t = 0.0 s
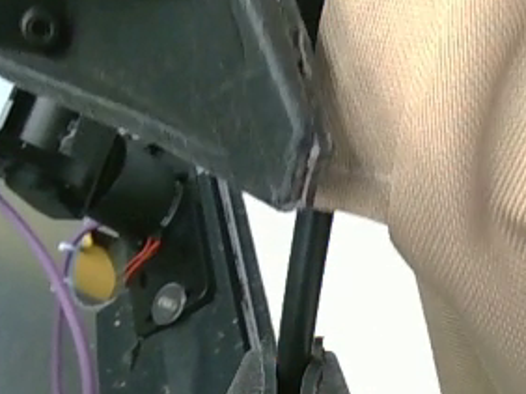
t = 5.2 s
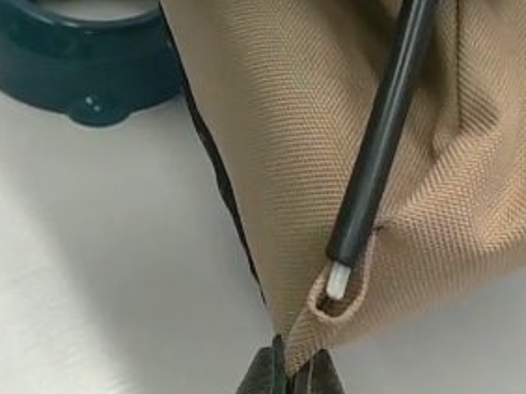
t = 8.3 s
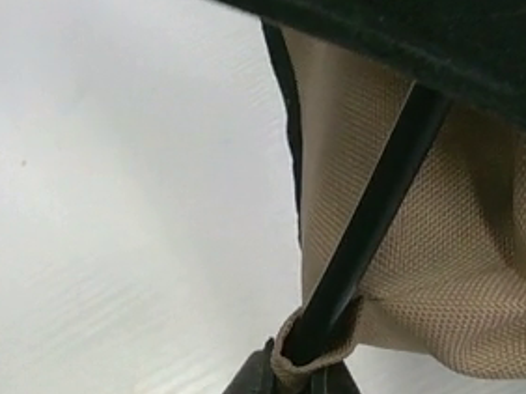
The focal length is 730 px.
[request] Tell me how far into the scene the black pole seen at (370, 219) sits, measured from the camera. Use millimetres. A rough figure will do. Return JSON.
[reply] {"answer_mm": 114}
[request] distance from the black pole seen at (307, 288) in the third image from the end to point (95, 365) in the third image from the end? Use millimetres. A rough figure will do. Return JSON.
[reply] {"answer_mm": 446}
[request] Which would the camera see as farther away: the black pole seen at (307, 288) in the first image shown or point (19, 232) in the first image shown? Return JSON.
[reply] {"answer": "point (19, 232) in the first image shown"}
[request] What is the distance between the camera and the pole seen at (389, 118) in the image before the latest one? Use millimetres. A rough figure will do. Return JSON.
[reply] {"answer_mm": 125}
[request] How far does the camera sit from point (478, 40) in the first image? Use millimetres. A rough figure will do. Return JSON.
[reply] {"answer_mm": 102}
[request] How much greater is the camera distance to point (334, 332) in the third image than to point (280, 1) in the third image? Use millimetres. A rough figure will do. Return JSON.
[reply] {"answer_mm": 52}
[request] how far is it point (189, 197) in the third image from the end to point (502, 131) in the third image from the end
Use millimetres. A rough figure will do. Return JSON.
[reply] {"answer_mm": 442}
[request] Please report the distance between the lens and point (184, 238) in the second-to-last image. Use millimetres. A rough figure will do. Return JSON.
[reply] {"answer_mm": 426}
